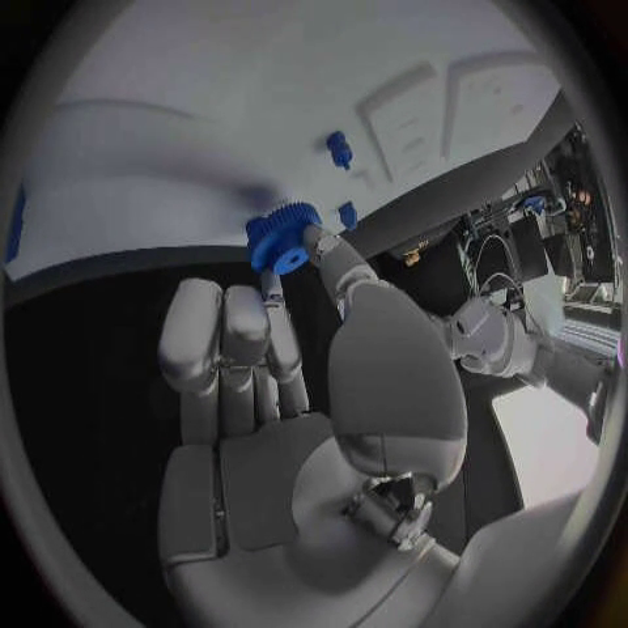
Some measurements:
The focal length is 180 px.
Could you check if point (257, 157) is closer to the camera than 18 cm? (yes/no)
Yes.
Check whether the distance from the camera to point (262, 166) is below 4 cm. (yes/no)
No.
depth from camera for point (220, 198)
~11.1 cm.
